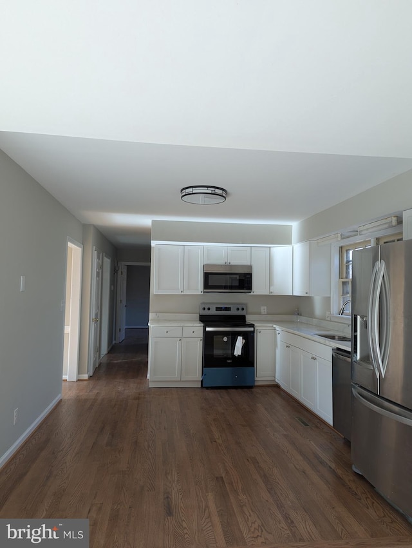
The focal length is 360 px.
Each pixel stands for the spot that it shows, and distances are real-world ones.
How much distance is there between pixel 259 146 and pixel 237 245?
10.7 feet

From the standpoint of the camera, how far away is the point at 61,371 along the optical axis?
4441 millimetres

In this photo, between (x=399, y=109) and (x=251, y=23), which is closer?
(x=251, y=23)

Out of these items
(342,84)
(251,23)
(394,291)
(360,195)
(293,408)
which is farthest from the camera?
(293,408)

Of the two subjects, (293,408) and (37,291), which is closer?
(37,291)

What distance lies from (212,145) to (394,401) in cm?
195

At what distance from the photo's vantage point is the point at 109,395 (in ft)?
15.1

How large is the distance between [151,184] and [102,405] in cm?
259

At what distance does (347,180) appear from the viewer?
313 centimetres

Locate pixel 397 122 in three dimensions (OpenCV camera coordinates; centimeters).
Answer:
(99, -78, 187)

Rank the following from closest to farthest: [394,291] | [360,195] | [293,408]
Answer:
[394,291], [360,195], [293,408]

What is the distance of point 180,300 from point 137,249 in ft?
11.9

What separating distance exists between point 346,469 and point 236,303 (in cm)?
319

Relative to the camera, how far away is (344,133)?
1.99 m

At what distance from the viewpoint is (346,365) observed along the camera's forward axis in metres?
3.22

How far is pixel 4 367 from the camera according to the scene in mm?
2730

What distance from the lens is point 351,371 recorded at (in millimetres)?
2877

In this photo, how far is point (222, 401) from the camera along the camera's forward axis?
176 inches

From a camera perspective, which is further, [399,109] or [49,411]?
[49,411]

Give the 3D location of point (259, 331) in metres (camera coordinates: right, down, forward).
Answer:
(0.77, 0.82, 5.20)

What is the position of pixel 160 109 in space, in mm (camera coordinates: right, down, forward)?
(-218, -792, 1745)

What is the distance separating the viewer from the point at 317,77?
147 cm

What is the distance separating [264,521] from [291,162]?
239cm
